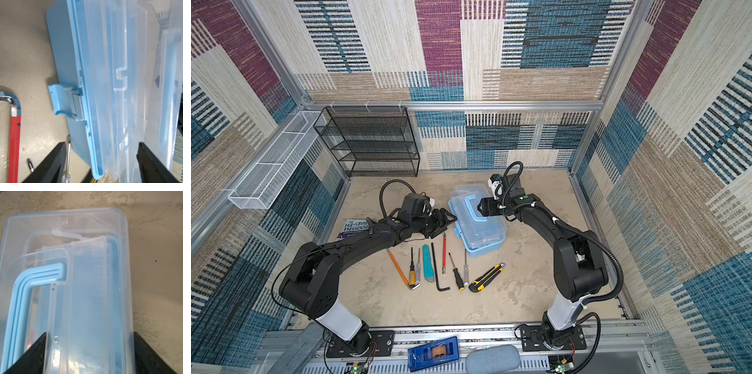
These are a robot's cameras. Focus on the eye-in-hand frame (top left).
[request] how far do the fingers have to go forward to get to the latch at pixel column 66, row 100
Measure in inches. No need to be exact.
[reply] 3 in
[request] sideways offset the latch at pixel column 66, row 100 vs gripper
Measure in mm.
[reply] left 49 mm
